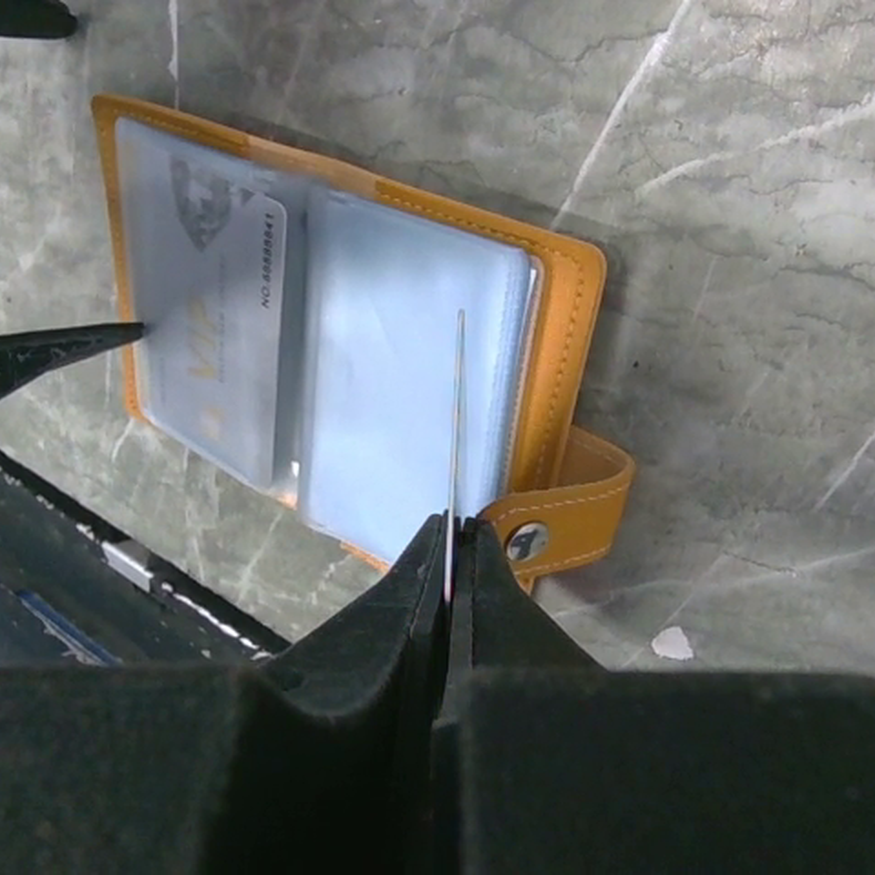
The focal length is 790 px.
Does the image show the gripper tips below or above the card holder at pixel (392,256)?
In the image, the gripper tips are below the card holder at pixel (392,256).
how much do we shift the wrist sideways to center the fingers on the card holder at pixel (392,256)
For the card holder at pixel (392,256): 0.016 meters left.
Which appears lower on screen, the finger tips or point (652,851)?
In the photo, point (652,851) appears lower than the finger tips.
